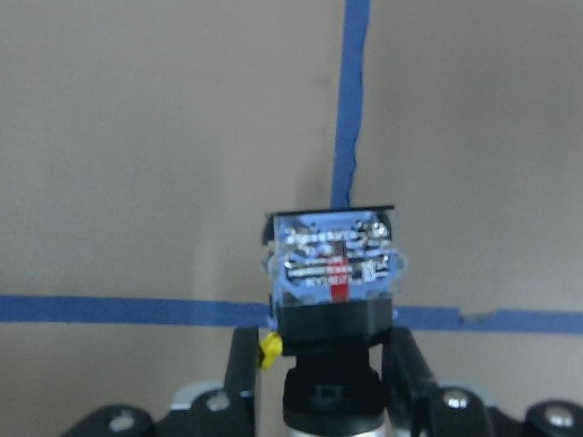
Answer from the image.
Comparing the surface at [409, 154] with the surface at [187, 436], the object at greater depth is the surface at [409, 154].
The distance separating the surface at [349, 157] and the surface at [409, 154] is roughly 25 mm.
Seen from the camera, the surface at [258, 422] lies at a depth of 125 mm.
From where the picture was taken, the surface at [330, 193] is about 207 mm away.
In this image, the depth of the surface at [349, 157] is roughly 207 mm.
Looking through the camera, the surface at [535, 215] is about 222 mm away.
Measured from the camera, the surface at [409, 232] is 213 mm away.
